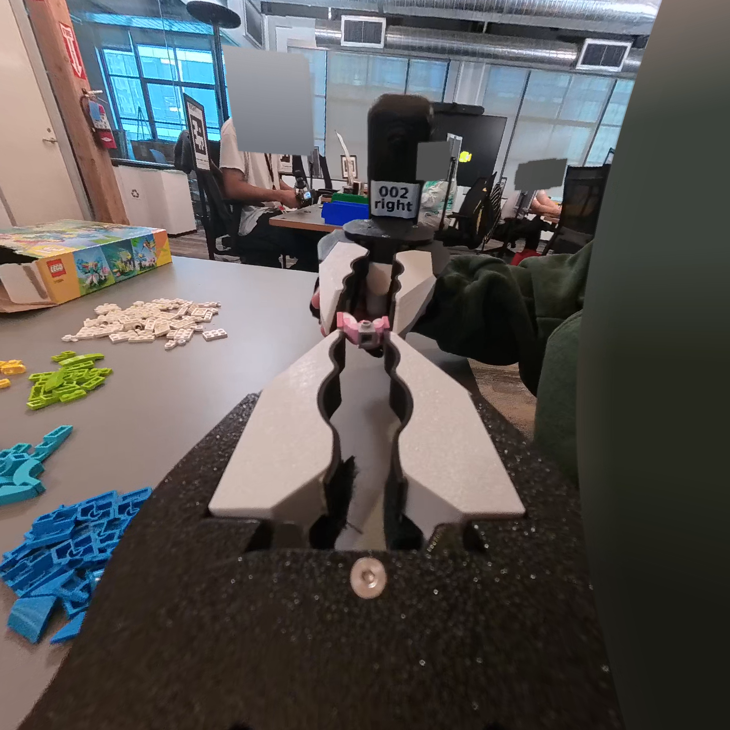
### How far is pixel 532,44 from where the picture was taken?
458.1 cm.

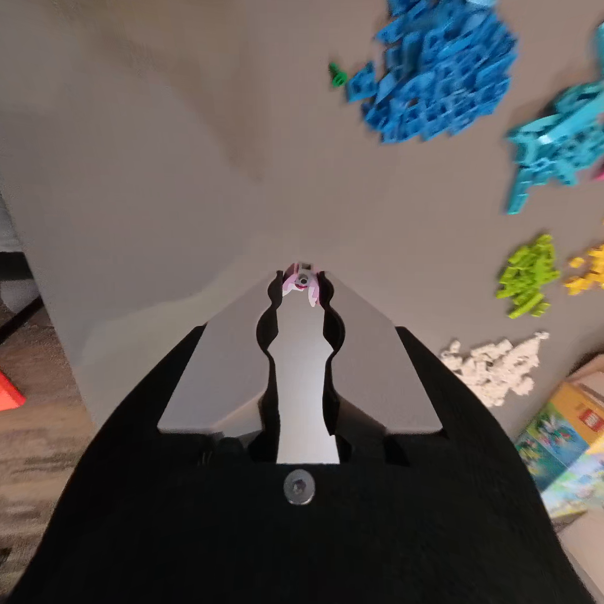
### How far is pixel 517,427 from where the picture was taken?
39.9 cm.

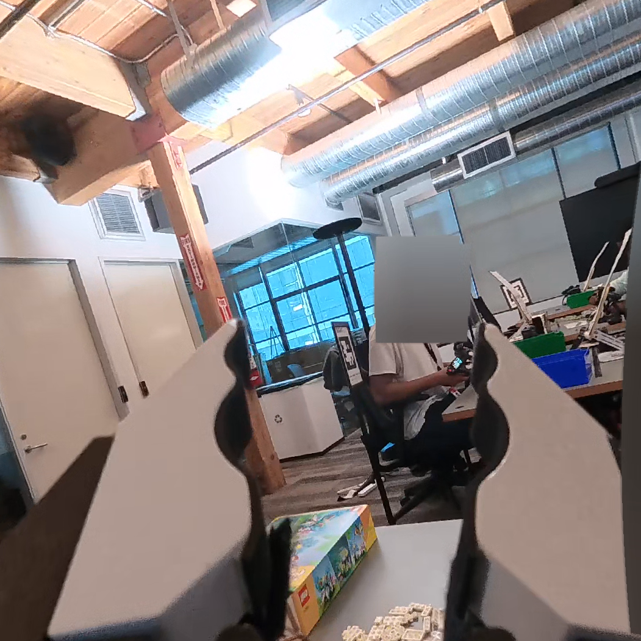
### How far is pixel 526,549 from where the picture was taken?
6.5 cm.

